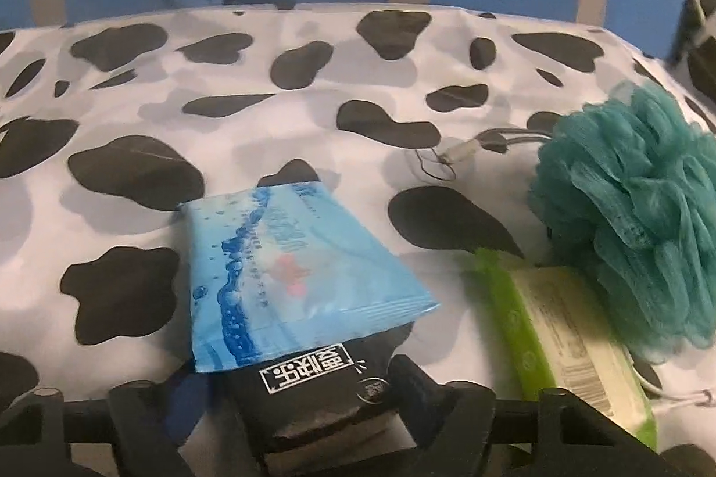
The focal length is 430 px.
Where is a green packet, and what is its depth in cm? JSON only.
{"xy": [555, 326], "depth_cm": 15.0}
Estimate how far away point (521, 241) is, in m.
0.206
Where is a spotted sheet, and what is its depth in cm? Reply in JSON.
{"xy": [16, 174], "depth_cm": 21.8}
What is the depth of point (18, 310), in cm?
17.0
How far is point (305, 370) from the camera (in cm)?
13.2
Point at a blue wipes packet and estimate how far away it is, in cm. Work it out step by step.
Position in the image: (287, 273)
Edges: (191, 288), (388, 251)
Apparent size = √((388 − 191)² + (288 − 251)²) = 200 px
Real size ≈ 7.2 cm
Distance from the camera = focal length × real size / apparent size = 430 × 7.2 / 200 = 15.5 cm
